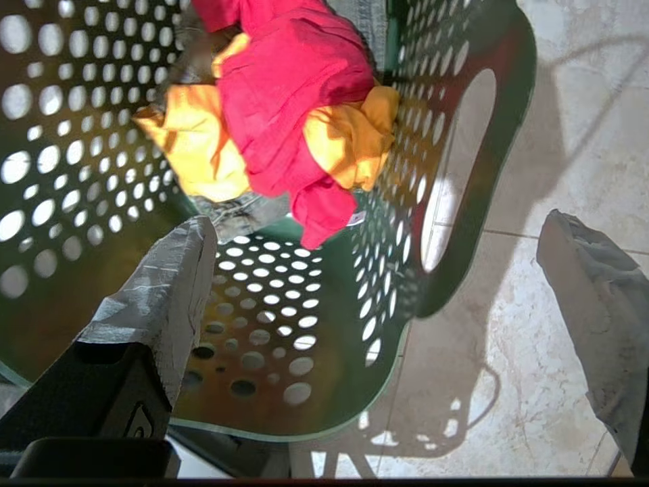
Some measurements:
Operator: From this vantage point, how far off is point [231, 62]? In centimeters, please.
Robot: 36.0 cm
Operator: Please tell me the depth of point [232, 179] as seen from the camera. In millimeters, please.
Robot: 433 mm
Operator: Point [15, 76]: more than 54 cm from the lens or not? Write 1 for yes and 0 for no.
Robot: 0
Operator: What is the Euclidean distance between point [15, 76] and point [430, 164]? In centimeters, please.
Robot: 25.4 cm
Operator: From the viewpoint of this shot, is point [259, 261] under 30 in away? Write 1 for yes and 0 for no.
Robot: 1
